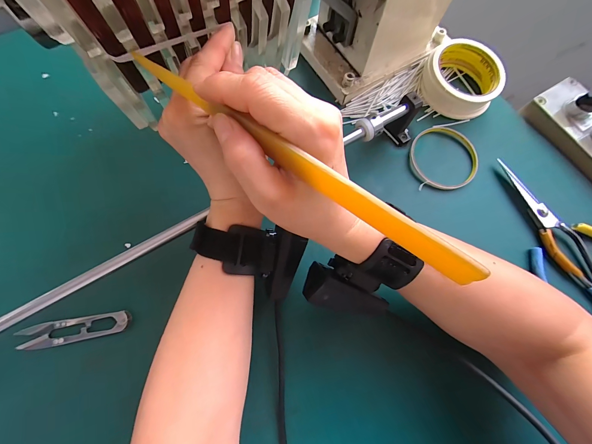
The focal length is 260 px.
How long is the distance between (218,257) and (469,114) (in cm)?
35.3

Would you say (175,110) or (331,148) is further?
(175,110)

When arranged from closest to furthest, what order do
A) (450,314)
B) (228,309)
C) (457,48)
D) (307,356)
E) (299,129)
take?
1. (299,129)
2. (228,309)
3. (450,314)
4. (307,356)
5. (457,48)

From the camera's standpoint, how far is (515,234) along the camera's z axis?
0.31m

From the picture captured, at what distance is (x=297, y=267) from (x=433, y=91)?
280 millimetres

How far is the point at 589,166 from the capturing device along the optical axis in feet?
1.04

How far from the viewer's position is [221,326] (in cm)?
17.9

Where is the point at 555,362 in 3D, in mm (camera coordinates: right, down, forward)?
(177, 96, 178)

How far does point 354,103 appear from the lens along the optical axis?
1.086 ft

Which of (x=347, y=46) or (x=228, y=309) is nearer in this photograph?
(x=228, y=309)

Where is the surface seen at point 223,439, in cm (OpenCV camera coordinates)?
(-5.0, 14.9, 17.7)

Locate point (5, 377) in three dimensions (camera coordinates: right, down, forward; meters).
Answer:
(-0.279, 0.149, 0.247)

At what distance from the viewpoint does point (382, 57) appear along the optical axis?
32.3 centimetres

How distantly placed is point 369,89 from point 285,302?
0.28 meters

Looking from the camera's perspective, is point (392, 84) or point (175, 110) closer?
point (175, 110)

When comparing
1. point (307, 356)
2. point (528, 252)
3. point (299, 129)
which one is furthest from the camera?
point (528, 252)

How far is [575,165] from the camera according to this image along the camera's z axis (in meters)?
0.32

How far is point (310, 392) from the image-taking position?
0.26 m

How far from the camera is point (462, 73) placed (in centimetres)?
35.5

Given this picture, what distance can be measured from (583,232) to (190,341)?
0.42 m

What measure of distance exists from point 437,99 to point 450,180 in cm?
10.3

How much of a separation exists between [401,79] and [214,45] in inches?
10.50

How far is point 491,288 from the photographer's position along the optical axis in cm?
18.9
